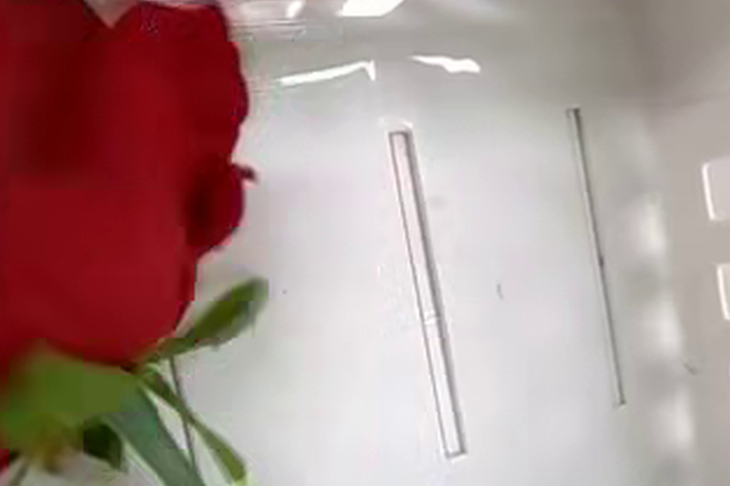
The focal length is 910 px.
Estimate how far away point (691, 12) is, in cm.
21.6
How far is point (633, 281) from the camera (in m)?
0.230
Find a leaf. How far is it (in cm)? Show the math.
Location: (237, 308)
Opposite edges: (180, 355), (267, 286)
Size in pixels = sqrt((267 - 180)**2 + (355 - 286)**2) = 111 px
Actual size ~ 2.2 cm
Distance from the camera = focal length * actual size / size in pixels = 910 * 2.2 / 111 = 18.0 cm
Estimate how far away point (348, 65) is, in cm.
19.5
